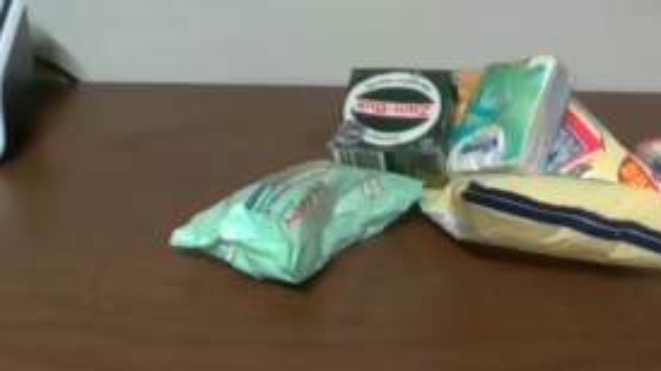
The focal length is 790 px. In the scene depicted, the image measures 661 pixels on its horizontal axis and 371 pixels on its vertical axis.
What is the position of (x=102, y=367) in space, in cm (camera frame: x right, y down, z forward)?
(-10.2, 8.2, 33.9)

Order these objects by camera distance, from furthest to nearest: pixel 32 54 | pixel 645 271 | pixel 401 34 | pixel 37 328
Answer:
1. pixel 401 34
2. pixel 32 54
3. pixel 645 271
4. pixel 37 328

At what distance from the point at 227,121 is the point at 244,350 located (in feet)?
0.783

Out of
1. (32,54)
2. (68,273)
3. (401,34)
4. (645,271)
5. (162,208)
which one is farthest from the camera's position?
(401,34)

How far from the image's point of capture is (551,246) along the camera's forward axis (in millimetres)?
395

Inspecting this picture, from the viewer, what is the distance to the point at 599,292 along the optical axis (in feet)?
1.331

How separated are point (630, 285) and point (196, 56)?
1.153 feet

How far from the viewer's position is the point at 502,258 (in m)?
0.426

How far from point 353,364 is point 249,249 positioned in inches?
3.10

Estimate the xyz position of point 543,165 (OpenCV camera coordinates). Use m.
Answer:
(0.109, -0.011, 0.429)

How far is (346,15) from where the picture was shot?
590 mm

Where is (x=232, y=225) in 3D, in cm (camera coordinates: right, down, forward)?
(-5.0, 2.0, 39.4)

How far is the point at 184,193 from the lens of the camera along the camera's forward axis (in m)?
0.471

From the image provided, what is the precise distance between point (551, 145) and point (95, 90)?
350 mm

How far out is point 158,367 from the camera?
342 millimetres

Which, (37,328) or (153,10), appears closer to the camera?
(37,328)

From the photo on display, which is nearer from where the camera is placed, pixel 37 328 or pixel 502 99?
pixel 37 328

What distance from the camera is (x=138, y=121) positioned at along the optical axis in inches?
21.78

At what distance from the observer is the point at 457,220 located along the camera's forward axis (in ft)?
1.364

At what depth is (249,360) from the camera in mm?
349

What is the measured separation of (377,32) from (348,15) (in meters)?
0.026

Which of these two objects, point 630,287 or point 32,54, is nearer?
point 630,287

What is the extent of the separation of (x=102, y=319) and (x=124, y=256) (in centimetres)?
5.1
